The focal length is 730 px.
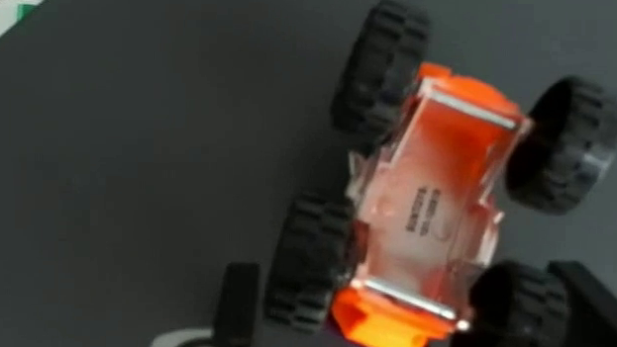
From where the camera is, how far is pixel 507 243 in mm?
180

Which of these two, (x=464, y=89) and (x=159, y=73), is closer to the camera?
(x=464, y=89)

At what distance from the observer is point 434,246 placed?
0.144m

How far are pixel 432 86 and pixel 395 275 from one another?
3.8 cm

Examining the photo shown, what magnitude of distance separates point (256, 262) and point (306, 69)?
0.050m

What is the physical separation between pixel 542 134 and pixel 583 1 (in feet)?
0.239

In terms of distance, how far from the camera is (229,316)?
134 mm

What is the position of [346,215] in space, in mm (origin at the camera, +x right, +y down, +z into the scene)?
(7, 8, 138)

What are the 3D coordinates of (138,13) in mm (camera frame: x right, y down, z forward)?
(-42, -39, 179)

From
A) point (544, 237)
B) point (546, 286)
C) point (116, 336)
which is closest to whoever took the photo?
point (546, 286)

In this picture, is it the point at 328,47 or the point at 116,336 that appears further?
the point at 328,47

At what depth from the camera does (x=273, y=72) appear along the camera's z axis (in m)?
0.181

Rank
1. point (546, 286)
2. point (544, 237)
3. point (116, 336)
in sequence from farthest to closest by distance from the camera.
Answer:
point (544, 237) → point (116, 336) → point (546, 286)

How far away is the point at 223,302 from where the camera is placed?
140 mm

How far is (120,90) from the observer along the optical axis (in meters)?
0.174

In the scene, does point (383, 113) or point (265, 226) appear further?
point (265, 226)

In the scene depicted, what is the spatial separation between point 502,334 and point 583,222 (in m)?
0.067

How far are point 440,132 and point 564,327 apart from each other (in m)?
0.045

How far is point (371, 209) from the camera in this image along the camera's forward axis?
0.144 m

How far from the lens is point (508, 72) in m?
0.192

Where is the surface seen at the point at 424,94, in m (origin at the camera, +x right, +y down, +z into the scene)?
(0.023, -0.015, 0.145)

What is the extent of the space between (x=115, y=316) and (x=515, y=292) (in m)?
0.087

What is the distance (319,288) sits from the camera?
131mm
